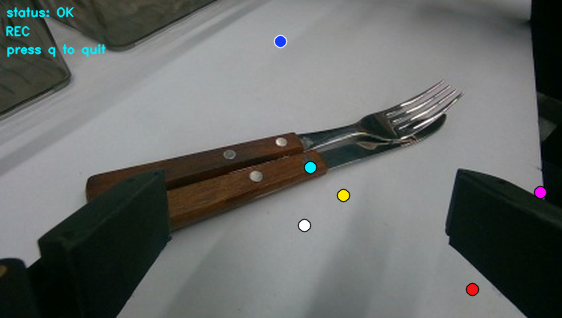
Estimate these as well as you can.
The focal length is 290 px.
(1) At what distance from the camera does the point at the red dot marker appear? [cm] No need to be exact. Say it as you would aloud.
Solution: Twelve centimetres
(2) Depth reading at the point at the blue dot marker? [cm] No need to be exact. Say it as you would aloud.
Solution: Twenty-two centimetres
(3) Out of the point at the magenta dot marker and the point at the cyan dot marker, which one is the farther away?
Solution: The point at the magenta dot marker
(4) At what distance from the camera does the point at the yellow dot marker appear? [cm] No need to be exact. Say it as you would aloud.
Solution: Fourteen centimetres
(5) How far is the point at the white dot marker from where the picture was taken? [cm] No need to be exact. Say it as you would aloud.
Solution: Thirteen centimetres
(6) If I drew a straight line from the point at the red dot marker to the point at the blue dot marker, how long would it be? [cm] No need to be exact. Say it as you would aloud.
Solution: Twenty centimetres
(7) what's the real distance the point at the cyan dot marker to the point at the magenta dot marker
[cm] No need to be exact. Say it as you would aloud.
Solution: Fourteen centimetres
